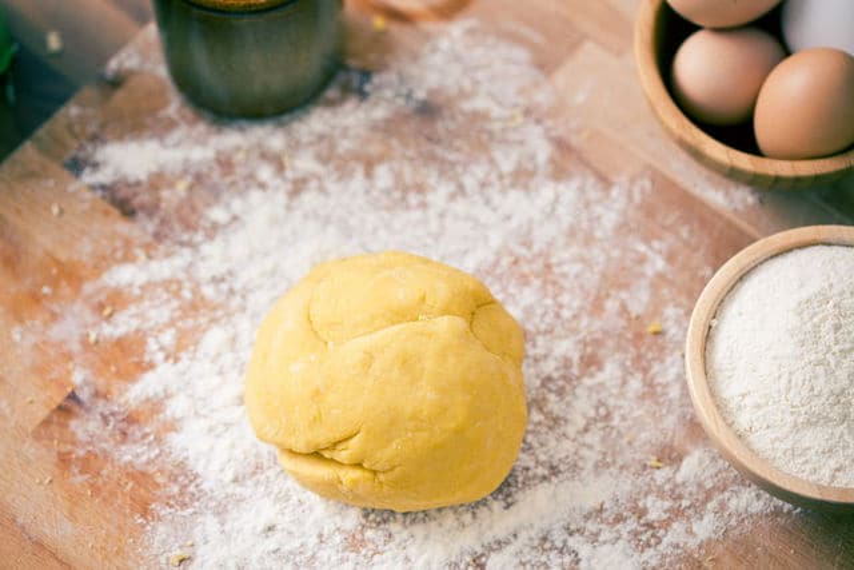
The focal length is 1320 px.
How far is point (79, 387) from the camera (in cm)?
63.5
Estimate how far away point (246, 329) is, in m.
0.647
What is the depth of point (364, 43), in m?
0.718
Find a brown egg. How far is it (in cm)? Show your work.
Pixel: (723, 72)
Opposite edges: (679, 106), (771, 36)
Size in the image = √((771 − 679)² + (106 − 36)²) = 116 px
True size ≈ 5.4 cm
Distance from the camera = focal length × true size / size in the image = 1320 × 5.4 / 116 = 61.4 cm
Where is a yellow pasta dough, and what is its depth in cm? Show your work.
Pixel: (390, 383)
Opposite edges: (254, 349), (526, 421)
Size in the image = √((526 − 254)² + (421 − 349)²) = 281 px
True size ≈ 12.1 cm
Distance from the camera = focal length × true size / size in the image = 1320 × 12.1 / 281 = 56.8 cm
